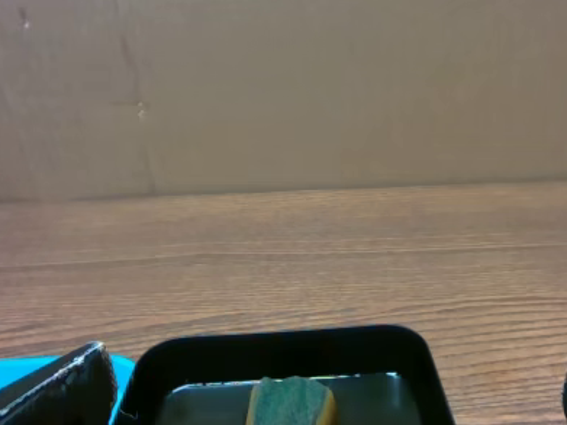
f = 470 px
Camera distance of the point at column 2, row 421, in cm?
7.1 cm

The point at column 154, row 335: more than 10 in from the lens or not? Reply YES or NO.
YES

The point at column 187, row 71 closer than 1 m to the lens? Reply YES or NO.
YES

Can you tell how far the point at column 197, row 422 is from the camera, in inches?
12.4 in

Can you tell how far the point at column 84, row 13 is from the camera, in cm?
54.9 cm

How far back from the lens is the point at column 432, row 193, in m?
0.606 m

